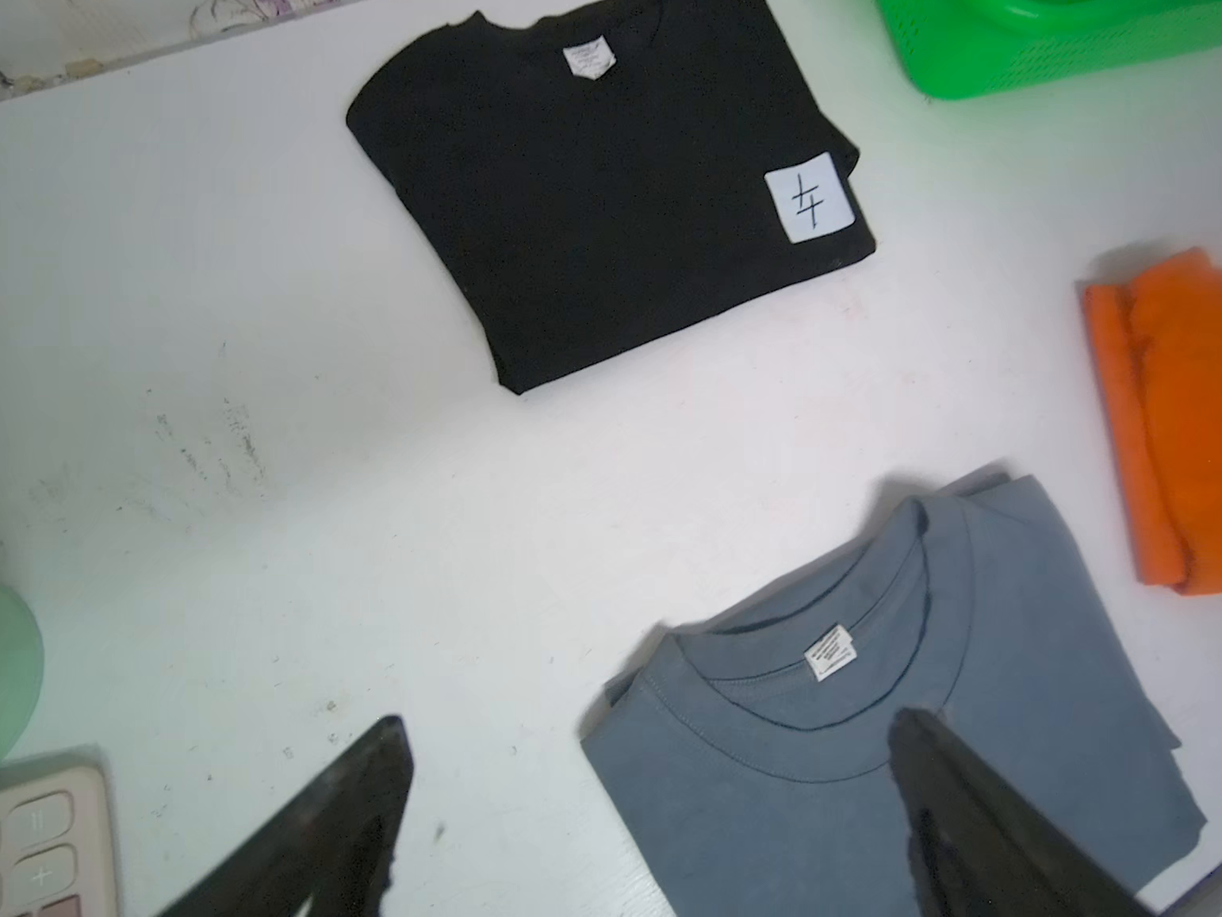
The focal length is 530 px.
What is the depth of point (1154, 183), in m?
0.41
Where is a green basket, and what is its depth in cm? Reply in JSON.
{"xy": [982, 39], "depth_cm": 32.2}
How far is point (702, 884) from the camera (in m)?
0.27
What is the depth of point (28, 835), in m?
0.24
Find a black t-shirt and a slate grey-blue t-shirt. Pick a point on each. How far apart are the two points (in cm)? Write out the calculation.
Black t-shirt: at (628, 197), depth ≈ 34.3 cm
Slate grey-blue t-shirt: at (739, 756), depth ≈ 28.4 cm
Difference across the image ≈ 30.9 cm
Depth difference = 34.3 - 28.4 = 5.9 cm
Distance = √(difference across the image² + depth difference²) = √(30.9² + 5.9²) = 31.5 cm
